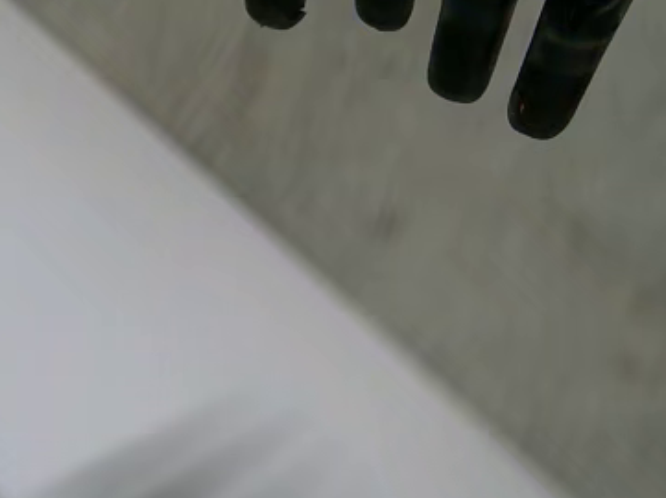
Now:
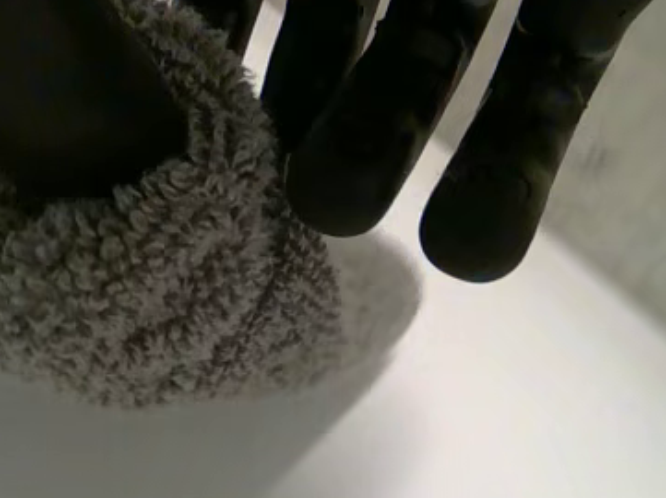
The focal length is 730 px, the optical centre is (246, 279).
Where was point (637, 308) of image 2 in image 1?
[428, 378]
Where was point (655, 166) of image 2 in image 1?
[440, 229]
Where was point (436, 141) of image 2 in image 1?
[231, 198]
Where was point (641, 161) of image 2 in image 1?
[426, 223]
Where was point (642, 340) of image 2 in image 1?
[422, 416]
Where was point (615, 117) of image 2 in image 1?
[400, 176]
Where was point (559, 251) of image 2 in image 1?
[350, 318]
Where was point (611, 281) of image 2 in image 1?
[404, 348]
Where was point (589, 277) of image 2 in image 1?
[378, 346]
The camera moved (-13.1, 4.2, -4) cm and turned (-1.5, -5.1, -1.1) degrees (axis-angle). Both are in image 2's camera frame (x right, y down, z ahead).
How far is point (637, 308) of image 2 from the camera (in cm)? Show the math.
In image 1: (428, 378)
Lens distortion: small
Without the rotation = (428, 378) rotated by (1.5, 5.1, 1.1) degrees = (496, 365)
Disparity in x = 496 - 637 = -141 px
Pixels from centre = 496 - 246 = 250 px
Depth = (focal length × move right - pixels from centre × move ahead) / disparity = (730 × (-13.1) - 250 × (-4)) / (-141) = (-9563 - (-1000)) / (-141) = -8563 / (-141) = 60.7 cm
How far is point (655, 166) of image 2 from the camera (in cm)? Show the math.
In image 1: (440, 229)
Lens distortion: small
Without the rotation = (440, 229) rotated by (1.5, 5.1, 1.1) degrees = (513, 213)
Disparity in x = 513 - 655 = -142 px
Pixels from centre = 513 - 246 = 267 px
Depth = (focal length × move right - pixels from centre × move ahead) / disparity = (730 × (-13.1) - 267 × (-4)) / (-142) = (-9563 - (-1068)) / (-142) = -8495 / (-142) = 59.8 cm
